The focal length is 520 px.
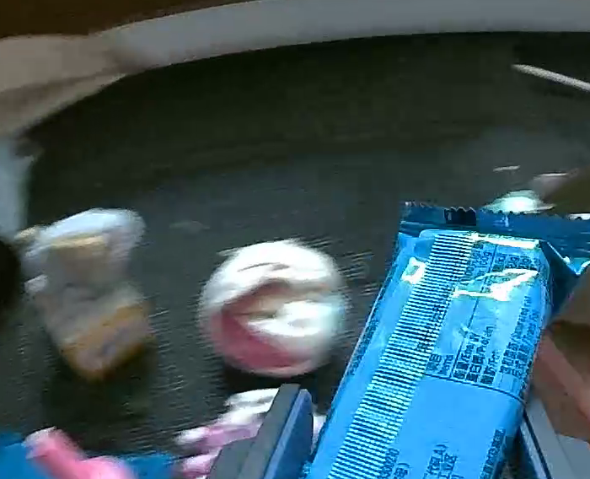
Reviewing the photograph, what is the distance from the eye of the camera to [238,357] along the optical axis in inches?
9.88

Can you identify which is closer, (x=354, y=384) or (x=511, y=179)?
(x=354, y=384)

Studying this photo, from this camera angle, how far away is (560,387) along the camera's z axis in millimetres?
206

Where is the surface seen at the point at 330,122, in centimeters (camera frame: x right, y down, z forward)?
(2.5, -8.8, 38.4)

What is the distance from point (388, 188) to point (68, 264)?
0.213 meters

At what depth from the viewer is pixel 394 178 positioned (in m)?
0.351

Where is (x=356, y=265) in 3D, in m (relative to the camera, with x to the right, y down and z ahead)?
(0.037, 0.015, 0.309)

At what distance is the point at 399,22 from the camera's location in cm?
45.6

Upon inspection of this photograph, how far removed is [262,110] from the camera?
1.283 feet

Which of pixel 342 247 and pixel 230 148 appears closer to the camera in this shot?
pixel 342 247

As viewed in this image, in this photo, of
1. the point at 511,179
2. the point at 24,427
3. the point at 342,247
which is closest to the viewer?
the point at 24,427

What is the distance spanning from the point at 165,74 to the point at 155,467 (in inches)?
12.43

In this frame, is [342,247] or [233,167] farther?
[233,167]

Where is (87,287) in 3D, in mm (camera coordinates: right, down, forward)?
(-100, 22, 234)

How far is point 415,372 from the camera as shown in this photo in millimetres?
106

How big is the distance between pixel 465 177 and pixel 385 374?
0.273 m

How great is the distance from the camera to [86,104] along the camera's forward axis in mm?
399

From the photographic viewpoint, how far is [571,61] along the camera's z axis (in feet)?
1.513

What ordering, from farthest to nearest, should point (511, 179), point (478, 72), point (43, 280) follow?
point (478, 72), point (511, 179), point (43, 280)

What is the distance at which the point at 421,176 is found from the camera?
352mm

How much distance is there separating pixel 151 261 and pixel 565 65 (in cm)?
42.8

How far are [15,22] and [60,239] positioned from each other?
0.826 feet

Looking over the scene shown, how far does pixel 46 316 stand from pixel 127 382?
5.9cm
